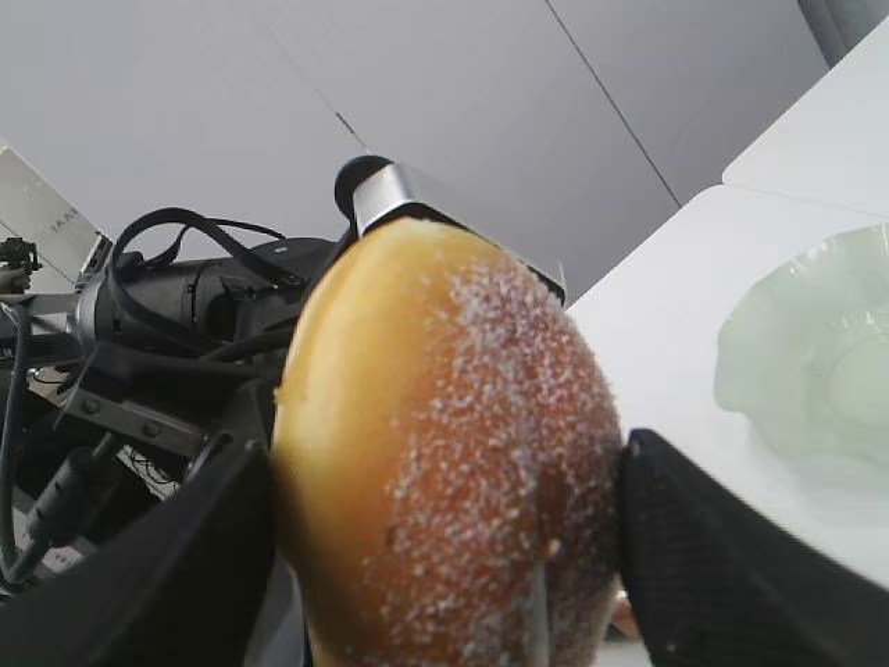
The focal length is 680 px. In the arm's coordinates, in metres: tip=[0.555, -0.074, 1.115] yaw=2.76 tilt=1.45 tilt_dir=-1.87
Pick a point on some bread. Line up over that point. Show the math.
Bread: pixel (446, 450)
Where the gripper would land: (441, 450)
Gap right in the image ≈ 0.008 m
Gap up in the image ≈ -0.015 m
Image right, in the arm's axes = (cos(yaw), sin(yaw)) = (cos(2.76), sin(2.76)) = (-0.928, 0.372)
Image up, in the arm's axes = (-sin(yaw), cos(yaw)) = (-0.372, -0.928)
Move = gap right * image right + gap up * image up = 0.008 * (-0.928, 0.372) + (-0.015) * (-0.372, -0.928) = (-0.002, 0.017) m
Target = tip + move = (0.555, -0.074) + (-0.002, 0.017) = (0.553, -0.057) m
Distance to move = sqrt((-0.002)^2 + 0.017^2) = 0.017 m
Already lined up (within 0.02 m)? 0.017 < 0.02, so yes
